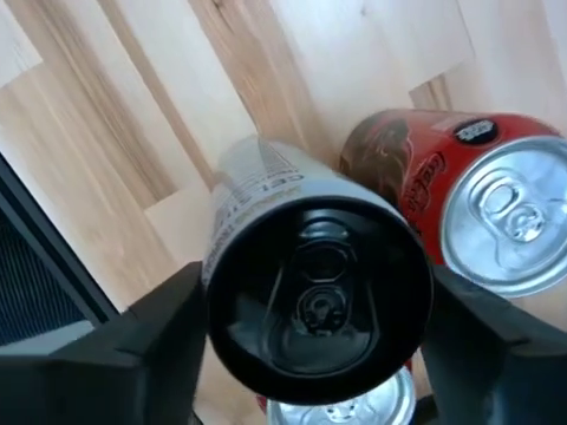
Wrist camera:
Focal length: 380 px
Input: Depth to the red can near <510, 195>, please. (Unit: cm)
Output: 12.4
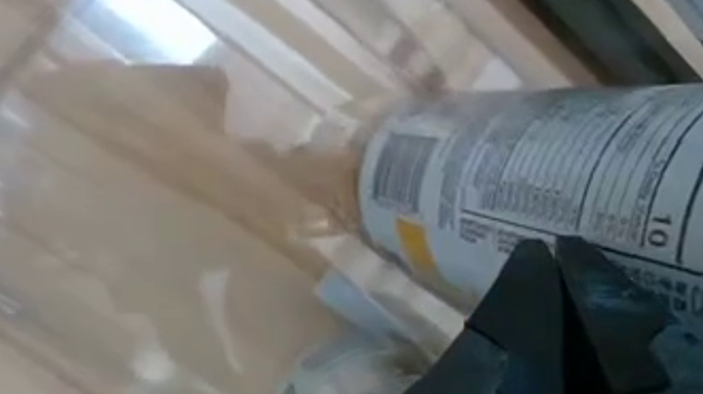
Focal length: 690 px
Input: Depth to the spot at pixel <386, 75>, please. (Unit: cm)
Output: 21.4
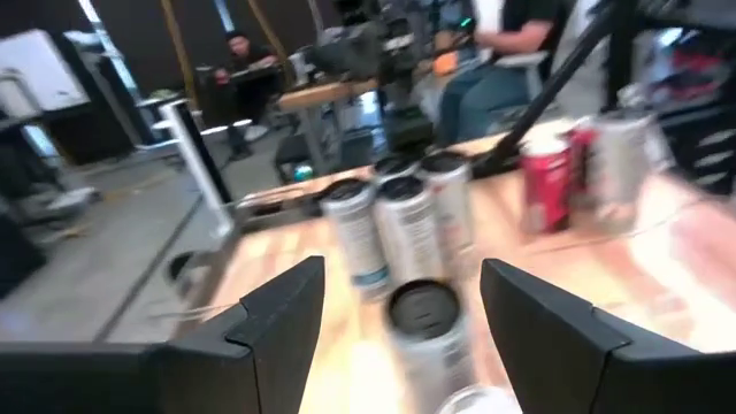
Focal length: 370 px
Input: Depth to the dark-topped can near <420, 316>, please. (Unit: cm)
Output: 24.5
